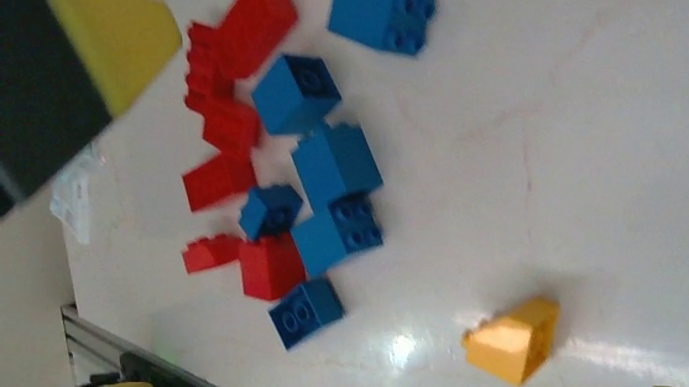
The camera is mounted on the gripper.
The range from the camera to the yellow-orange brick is 21 cm.
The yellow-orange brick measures 4 cm across.
